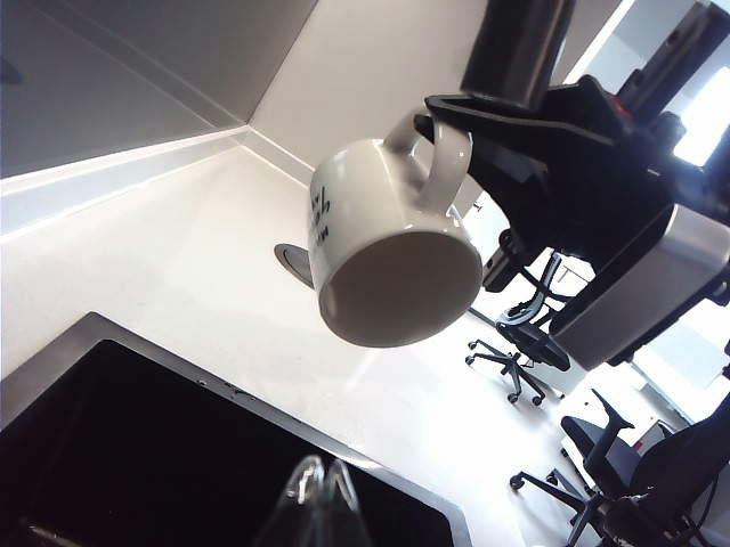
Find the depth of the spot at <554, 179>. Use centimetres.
25.6 cm
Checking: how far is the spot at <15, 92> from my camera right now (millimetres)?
417 mm
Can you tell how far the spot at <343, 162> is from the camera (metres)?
0.299 m
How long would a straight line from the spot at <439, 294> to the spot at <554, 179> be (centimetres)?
9.0 cm
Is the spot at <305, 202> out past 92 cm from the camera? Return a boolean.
true
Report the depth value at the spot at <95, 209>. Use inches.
24.7 in
